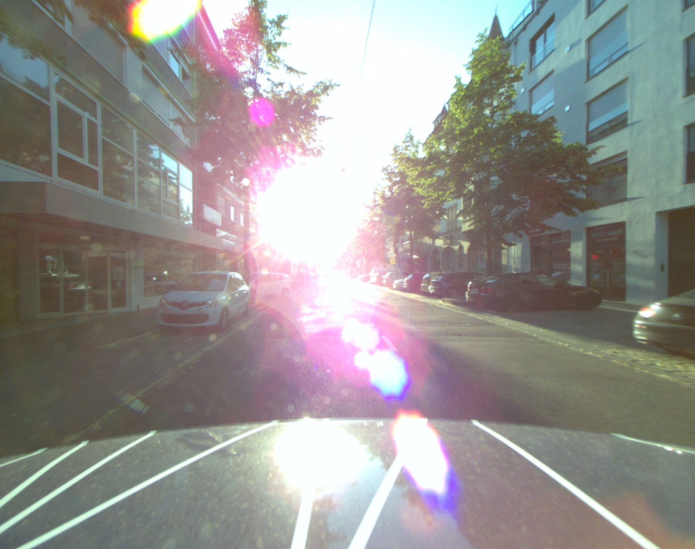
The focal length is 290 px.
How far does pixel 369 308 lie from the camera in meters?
12.7

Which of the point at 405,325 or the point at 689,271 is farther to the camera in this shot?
the point at 689,271

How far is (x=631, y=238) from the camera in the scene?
12.5 metres

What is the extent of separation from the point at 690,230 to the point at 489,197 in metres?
6.68

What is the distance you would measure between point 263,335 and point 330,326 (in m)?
1.99

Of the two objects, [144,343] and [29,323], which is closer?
[144,343]

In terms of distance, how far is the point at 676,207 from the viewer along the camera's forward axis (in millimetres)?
11001

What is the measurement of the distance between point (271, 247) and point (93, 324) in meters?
28.4

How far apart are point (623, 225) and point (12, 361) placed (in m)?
19.6

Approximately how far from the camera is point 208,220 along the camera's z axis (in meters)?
15.8

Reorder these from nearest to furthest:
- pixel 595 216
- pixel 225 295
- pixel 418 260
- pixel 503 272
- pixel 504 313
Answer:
pixel 225 295 < pixel 504 313 < pixel 595 216 < pixel 503 272 < pixel 418 260

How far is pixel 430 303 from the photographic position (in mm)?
14465

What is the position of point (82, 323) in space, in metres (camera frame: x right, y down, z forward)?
(-7.98, 1.45, 8.07)

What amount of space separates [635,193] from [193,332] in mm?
16750

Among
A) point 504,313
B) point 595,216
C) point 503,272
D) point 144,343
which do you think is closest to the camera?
point 144,343

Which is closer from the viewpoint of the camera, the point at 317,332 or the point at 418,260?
the point at 317,332

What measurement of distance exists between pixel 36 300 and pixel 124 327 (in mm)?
2997

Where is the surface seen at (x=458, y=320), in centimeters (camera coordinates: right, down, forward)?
(370, 155, 1008)

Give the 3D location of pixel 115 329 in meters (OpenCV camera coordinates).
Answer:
(-6.41, 1.51, 7.49)

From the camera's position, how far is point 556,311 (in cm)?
1173

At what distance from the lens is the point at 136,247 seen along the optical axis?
32.2ft

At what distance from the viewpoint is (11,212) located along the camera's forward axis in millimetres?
4995

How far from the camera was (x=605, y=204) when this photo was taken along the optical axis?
13751 millimetres
